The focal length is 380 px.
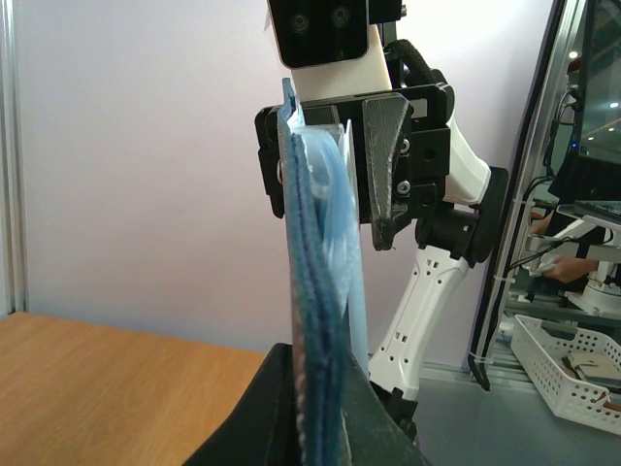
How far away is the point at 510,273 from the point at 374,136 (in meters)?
0.698

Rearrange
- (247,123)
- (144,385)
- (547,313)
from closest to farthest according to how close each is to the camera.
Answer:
(144,385) → (247,123) → (547,313)

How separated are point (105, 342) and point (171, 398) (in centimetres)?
22.7

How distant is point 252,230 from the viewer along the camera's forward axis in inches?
30.26

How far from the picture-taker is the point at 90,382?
24.94 inches

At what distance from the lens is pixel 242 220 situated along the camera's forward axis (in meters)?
0.765

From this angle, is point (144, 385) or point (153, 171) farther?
point (153, 171)

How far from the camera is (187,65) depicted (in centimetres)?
70.7

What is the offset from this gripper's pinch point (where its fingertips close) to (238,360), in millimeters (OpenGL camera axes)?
(-138, -225, -657)

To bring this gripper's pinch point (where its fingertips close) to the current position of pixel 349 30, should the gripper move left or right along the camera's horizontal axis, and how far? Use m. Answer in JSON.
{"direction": "right", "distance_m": 0.018}

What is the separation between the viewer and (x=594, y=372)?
79.5 centimetres

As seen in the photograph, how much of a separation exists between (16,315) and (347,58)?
0.933 metres

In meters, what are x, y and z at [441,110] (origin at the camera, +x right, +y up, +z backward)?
(0.071, 0.063, -0.200)

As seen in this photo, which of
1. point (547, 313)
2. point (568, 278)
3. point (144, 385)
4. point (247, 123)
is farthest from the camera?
point (568, 278)

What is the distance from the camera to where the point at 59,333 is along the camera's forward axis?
0.757m

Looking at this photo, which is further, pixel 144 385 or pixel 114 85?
pixel 114 85

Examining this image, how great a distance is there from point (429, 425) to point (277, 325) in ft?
1.126

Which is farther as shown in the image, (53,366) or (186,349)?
(186,349)

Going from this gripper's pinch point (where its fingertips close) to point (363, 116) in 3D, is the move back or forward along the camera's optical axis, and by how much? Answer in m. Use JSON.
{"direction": "forward", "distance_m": 0.078}

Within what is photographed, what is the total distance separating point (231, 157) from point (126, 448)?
50.3cm

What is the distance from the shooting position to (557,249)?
716 mm

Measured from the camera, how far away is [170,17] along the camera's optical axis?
69.1 cm

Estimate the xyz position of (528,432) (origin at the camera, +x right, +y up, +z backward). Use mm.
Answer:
(380, -348, -647)

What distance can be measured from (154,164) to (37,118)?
0.820 feet

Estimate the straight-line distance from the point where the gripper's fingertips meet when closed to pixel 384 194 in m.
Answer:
0.072

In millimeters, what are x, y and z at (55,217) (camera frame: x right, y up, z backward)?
(-529, 26, -792)

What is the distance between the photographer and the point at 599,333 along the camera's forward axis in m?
0.888
